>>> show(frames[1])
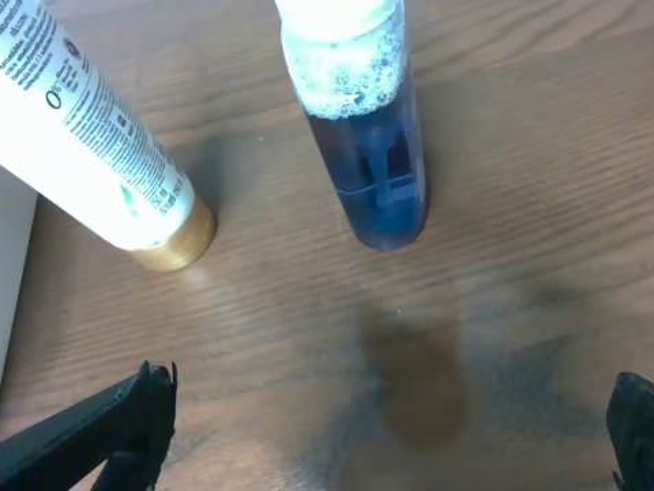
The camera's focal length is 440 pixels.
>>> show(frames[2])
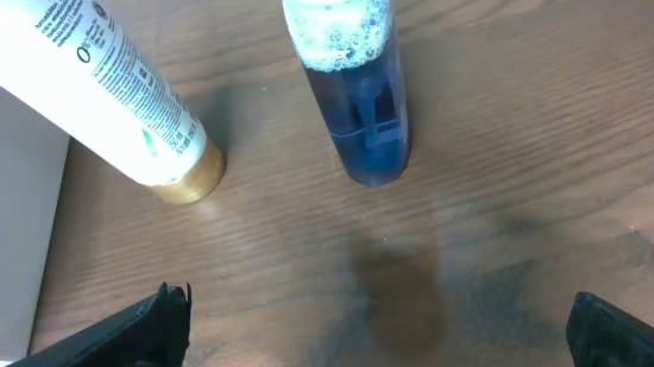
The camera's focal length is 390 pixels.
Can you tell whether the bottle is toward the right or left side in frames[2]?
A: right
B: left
B
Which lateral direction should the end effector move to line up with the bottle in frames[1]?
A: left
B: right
A
